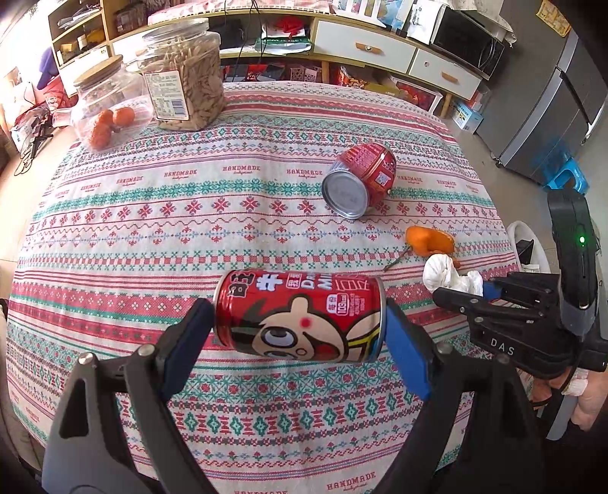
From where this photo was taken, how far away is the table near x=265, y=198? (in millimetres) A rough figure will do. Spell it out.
two hundred twenty-seven millimetres

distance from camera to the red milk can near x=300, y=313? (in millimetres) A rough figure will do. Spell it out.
one hundred four millimetres

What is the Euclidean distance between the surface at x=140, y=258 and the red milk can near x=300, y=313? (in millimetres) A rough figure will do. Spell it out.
one hundred sixty-three millimetres

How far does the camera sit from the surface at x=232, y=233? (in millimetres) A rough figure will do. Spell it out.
two hundred two millimetres

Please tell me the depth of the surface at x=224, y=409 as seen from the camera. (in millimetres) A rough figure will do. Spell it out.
one hundred thirty-one millimetres

